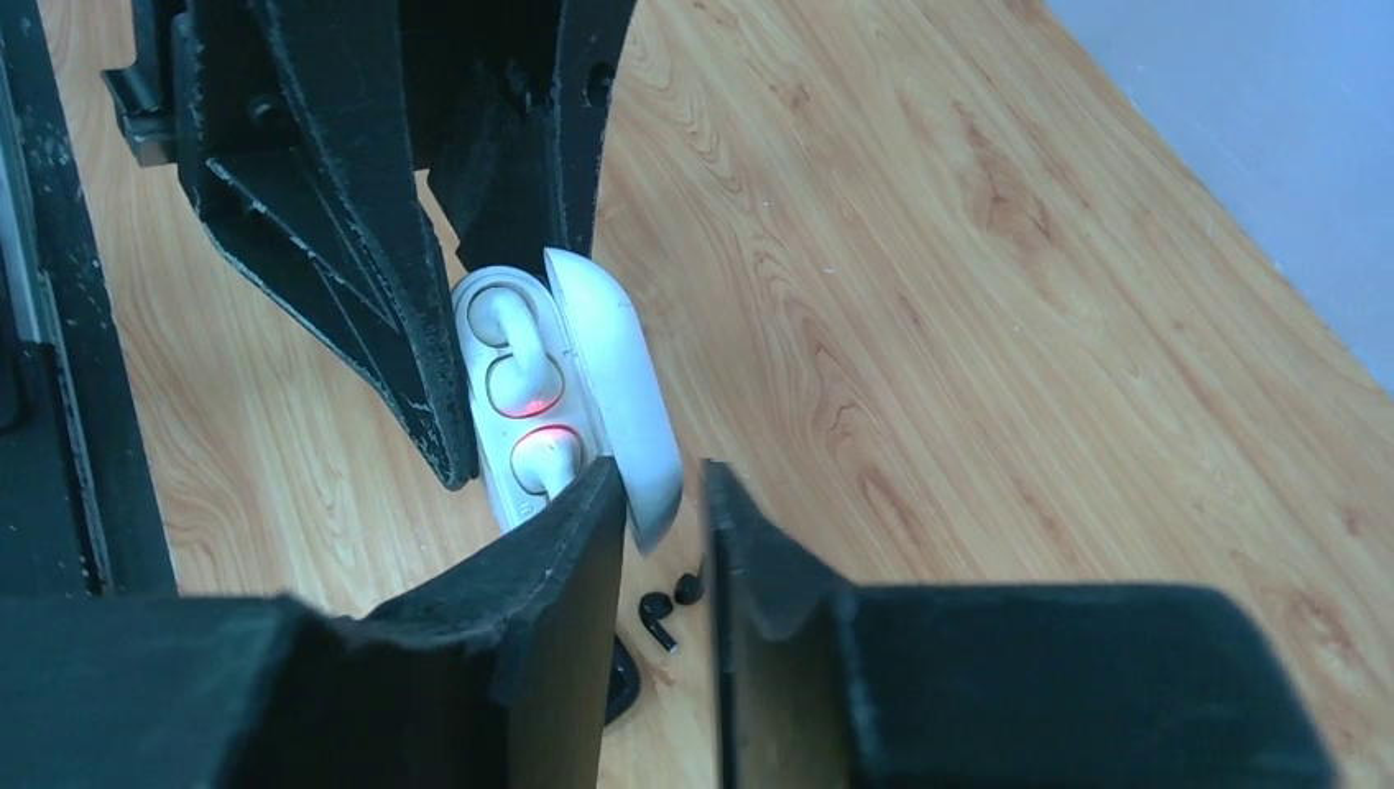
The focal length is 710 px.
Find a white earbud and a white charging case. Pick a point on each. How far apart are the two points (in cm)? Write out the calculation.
White earbud: pixel (525, 377), depth: about 13.9 cm
White charging case: pixel (612, 410), depth: about 13.3 cm
Gap in the image plane: about 1.9 cm
Depth gap = 13.9 - 13.3 = 0.6 cm
Distance = sqrt(gap in the image plane^2 + depth gap^2) = sqrt(1.9^2 + 0.6^2) = 2.0 cm
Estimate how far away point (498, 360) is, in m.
0.142
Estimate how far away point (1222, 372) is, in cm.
45.5
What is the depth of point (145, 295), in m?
0.418
